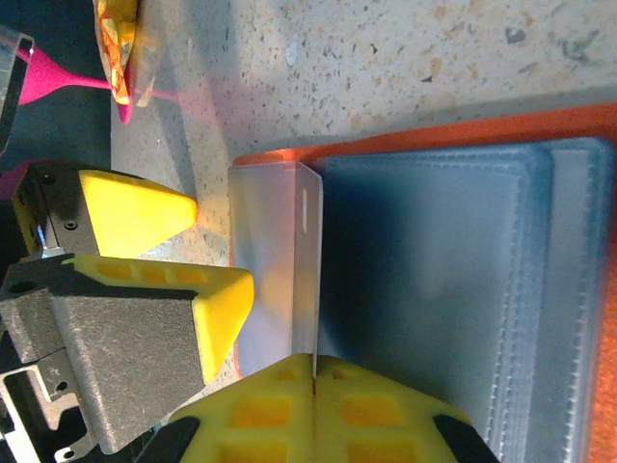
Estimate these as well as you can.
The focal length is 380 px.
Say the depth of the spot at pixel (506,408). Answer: 6.9 centimetres
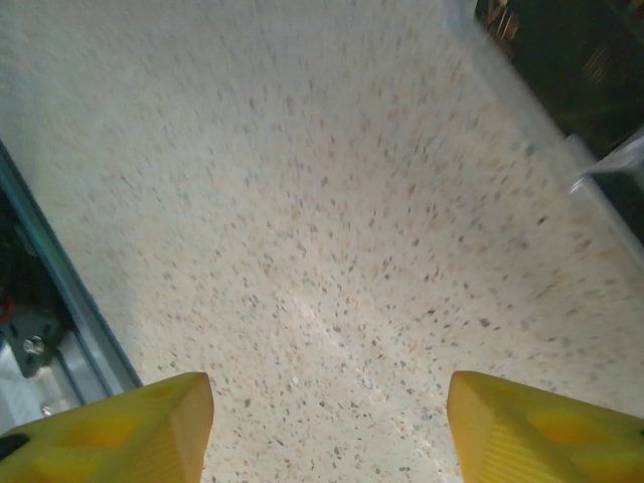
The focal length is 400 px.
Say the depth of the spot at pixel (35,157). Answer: 35.3 centimetres
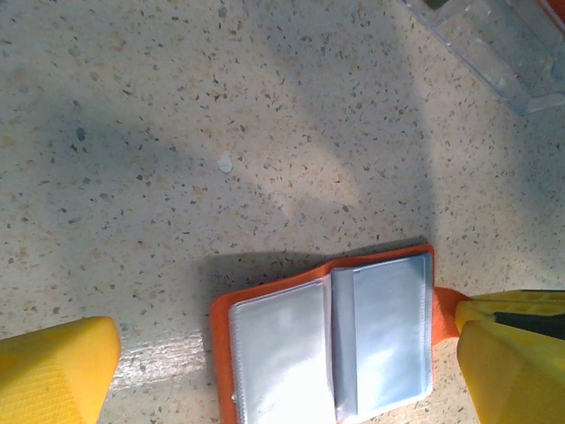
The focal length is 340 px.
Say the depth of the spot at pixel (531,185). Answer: 25.3 centimetres
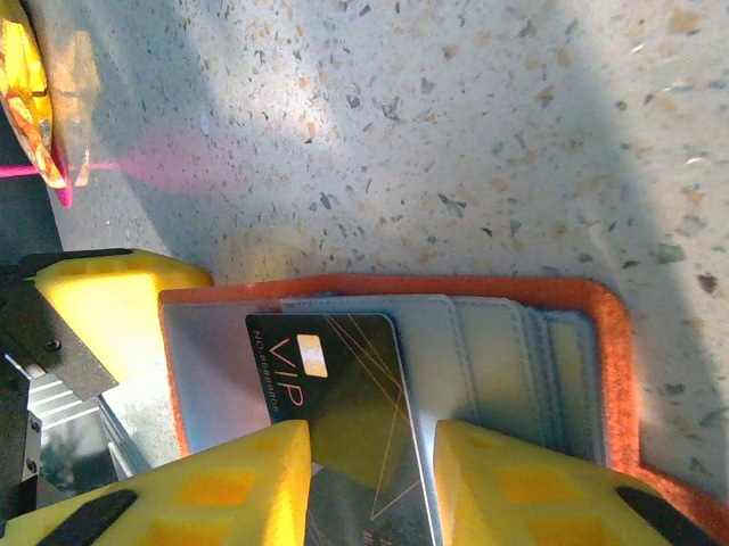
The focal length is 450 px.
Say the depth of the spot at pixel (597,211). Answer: 6.6 centimetres
